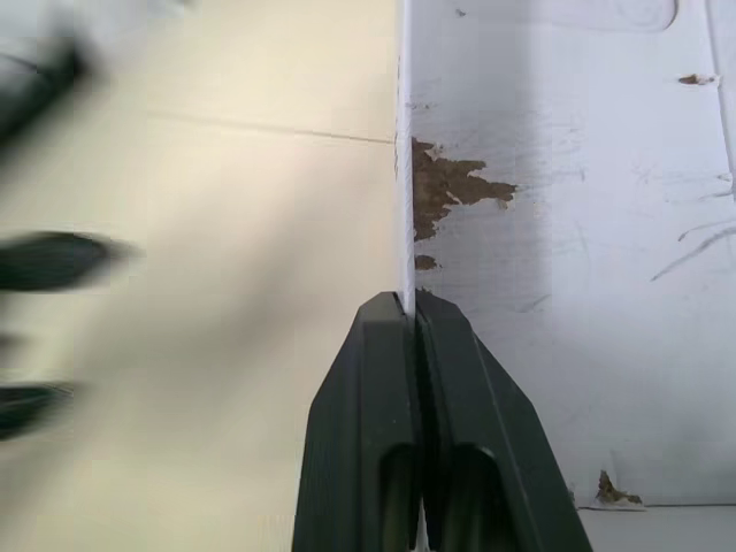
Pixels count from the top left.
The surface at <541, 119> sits 15.8 cm from the camera.
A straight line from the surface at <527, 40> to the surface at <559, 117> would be 3.2 cm long.
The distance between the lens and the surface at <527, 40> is 16.4 cm.
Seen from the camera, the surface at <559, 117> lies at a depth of 16.0 cm.
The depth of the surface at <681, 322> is 13.8 cm.
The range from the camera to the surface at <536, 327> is 13.6 cm.
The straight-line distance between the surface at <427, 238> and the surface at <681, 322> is 8.2 cm.
